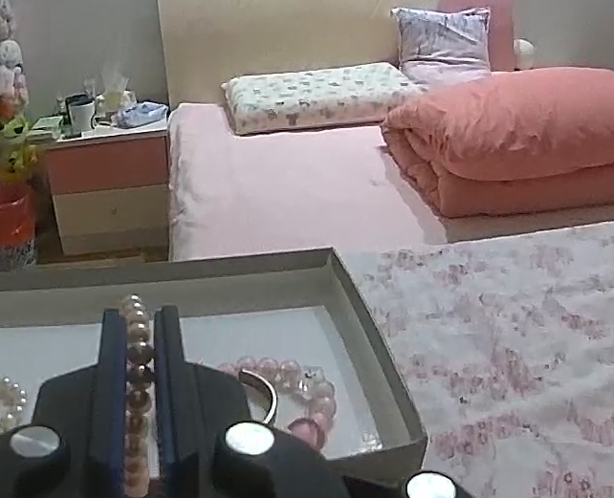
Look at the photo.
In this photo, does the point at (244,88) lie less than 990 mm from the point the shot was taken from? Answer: Nope
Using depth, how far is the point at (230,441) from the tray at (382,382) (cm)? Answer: 26.2
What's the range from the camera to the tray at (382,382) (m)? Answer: 0.333
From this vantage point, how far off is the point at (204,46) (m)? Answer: 2.134
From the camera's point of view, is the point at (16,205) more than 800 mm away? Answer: Yep
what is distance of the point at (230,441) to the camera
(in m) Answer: 0.081
